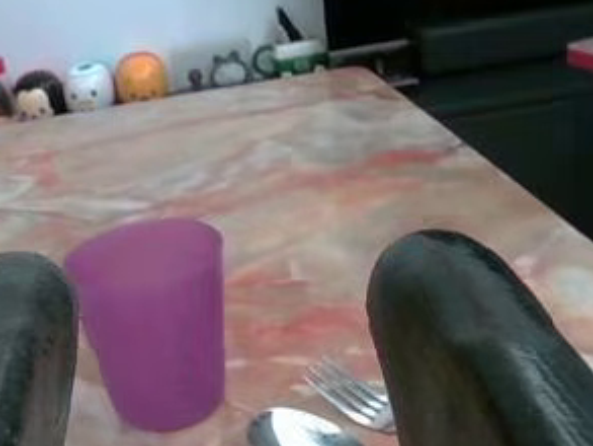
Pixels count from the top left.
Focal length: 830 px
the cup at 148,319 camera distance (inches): 13.4
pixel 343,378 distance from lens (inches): 15.8
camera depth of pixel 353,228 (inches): 22.7
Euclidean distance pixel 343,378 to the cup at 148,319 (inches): 4.3
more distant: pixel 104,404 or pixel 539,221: pixel 539,221
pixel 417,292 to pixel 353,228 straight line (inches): 18.9
